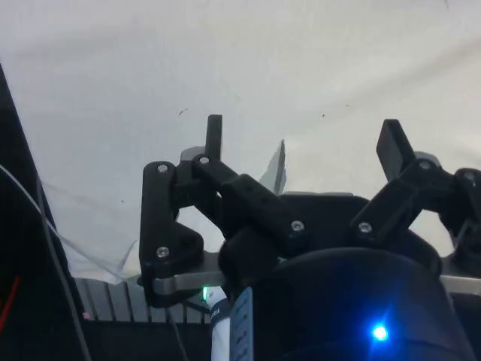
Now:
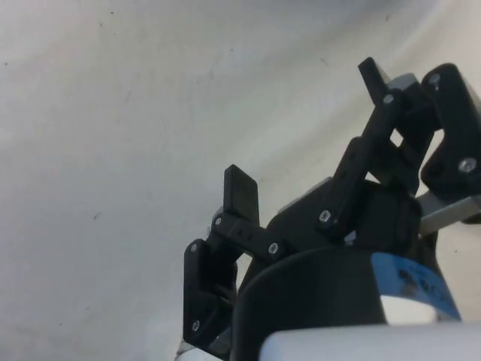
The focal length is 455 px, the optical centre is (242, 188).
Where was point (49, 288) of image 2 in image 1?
[120, 169]
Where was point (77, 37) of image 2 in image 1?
out of view
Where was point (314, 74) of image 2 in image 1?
[434, 11]
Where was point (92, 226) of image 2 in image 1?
[175, 120]
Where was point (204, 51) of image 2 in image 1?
out of view
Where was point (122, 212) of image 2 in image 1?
[207, 112]
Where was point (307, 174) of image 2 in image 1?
[391, 106]
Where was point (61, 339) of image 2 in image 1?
[119, 214]
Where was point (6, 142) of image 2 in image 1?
[113, 25]
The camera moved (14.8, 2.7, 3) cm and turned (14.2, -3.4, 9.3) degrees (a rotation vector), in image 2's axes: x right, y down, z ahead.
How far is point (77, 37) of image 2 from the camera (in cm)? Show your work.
Same point in image 1: out of view, so can't triangulate
Depth by eye: about 50.5 cm
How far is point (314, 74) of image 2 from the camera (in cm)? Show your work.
Same point in image 1: (434, 11)
Lens distortion: small
With the camera's turn undone = (434, 11) rotated by (-14.2, 3.4, -9.3) degrees = (431, 100)
Disparity in x = 431 - 314 = 117 px
Pixels from centre = 431 - 242 = 189 px
Depth = (focal length * move right - pixels from centre * move ahead) / disparity = (455 * 14.8 - 189 * 3) / 117 = (6734 - 567) / 117 = 6167 / 117 = 52.7 cm
